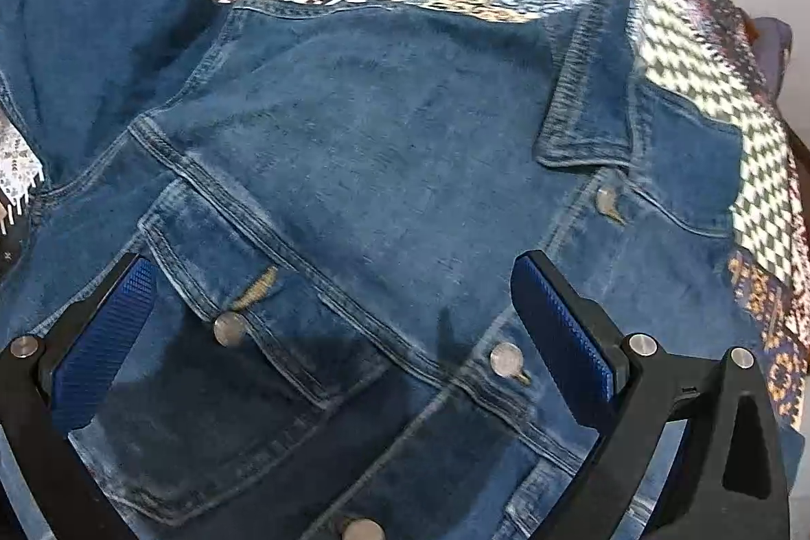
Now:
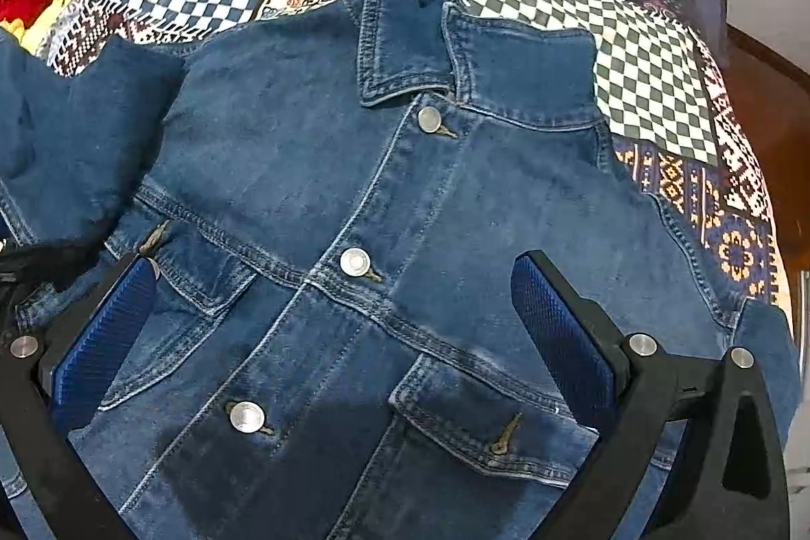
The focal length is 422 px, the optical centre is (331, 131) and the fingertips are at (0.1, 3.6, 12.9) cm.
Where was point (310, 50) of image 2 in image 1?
[488, 70]
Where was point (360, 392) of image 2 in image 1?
[481, 502]
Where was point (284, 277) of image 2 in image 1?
[423, 371]
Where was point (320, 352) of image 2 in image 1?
[451, 462]
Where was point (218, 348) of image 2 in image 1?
[328, 451]
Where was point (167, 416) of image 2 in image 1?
[258, 536]
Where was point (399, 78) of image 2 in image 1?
[592, 144]
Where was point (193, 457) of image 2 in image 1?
out of view
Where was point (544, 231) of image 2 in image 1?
[670, 336]
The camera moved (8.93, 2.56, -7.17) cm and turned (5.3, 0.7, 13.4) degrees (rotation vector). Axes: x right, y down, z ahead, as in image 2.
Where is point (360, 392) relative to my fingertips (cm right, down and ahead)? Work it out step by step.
In image 1: (481, 502)
Lens distortion: too large to triangulate
Depth by eye ≈ 18.3 cm
Right of the camera ≈ 1.5 cm
Down from the camera ≈ 13.2 cm
Offset = (right, down, depth) − fingertips = (1.5, 13.2, 18.3) − (0.1, 3.6, 12.9) = (1.4, 9.6, 5.4) cm
Between the fingers? no
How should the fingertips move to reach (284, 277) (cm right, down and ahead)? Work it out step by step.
In image 1: (423, 371)
Lens distortion: too large to triangulate
Depth by eye ≈ 22.3 cm
Right of the camera ≈ -2.6 cm
Down from the camera ≈ 8.1 cm
Offset = (right, down, depth) − fingertips = (-2.6, 8.1, 22.3) − (0.1, 3.6, 12.9) = (-2.7, 4.5, 9.4) cm
Between the fingers? no
